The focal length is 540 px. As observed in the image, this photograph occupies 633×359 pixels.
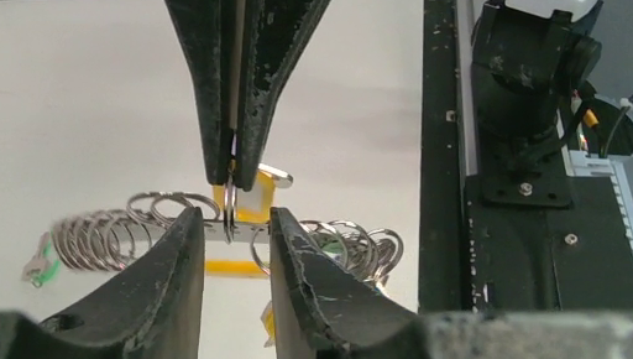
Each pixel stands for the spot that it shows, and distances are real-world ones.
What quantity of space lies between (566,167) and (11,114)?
0.612 m

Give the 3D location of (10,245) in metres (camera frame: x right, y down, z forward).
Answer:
(-0.301, 0.066, 0.490)

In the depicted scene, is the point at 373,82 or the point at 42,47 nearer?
the point at 373,82

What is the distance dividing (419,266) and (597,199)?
0.159 m

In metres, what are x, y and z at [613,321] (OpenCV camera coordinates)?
(0.019, 0.009, 0.037)

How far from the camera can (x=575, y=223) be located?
465 mm

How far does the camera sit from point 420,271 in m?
0.459

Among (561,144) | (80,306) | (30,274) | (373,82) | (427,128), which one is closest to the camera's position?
(80,306)

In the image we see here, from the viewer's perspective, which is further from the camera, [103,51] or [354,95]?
[103,51]

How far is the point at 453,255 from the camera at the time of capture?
0.468 meters

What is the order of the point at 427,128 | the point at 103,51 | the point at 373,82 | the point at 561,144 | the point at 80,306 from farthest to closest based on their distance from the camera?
1. the point at 103,51
2. the point at 373,82
3. the point at 427,128
4. the point at 561,144
5. the point at 80,306

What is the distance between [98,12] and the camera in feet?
2.442

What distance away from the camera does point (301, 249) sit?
0.363 feet

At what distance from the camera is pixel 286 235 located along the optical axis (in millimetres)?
119

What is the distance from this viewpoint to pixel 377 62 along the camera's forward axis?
0.624 meters

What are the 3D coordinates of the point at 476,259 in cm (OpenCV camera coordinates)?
(12.6, 6.4, 45.3)

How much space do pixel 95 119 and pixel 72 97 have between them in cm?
6.2

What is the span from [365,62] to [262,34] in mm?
526

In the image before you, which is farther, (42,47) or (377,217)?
(42,47)

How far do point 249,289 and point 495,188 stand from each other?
22.9cm

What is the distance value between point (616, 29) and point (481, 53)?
268 mm

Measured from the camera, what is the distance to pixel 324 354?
5.3 centimetres

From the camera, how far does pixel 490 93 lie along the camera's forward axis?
489 millimetres
